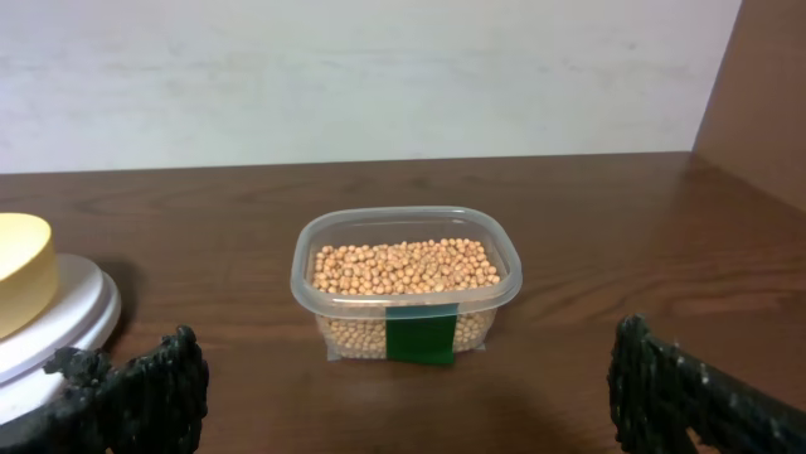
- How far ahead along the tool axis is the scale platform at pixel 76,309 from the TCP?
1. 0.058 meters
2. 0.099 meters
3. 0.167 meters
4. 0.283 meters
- 3. 0.167 meters
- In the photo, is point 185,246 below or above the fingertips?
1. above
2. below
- 1. above
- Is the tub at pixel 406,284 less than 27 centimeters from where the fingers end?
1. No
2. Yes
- 2. Yes
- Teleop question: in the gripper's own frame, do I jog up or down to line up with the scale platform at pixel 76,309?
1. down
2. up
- 1. down
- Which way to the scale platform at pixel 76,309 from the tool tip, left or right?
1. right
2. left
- 2. left
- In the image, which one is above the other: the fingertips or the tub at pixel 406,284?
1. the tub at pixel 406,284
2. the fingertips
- 1. the tub at pixel 406,284
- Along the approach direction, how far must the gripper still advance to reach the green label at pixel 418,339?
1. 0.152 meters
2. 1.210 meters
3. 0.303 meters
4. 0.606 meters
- 1. 0.152 meters
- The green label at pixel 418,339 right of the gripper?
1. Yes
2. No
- 1. Yes
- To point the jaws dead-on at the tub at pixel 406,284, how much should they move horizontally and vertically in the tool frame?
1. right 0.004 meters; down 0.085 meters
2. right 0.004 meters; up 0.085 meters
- 1. right 0.004 meters; down 0.085 meters
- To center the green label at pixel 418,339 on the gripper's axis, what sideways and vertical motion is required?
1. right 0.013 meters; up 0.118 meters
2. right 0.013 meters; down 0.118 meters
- 2. right 0.013 meters; down 0.118 meters
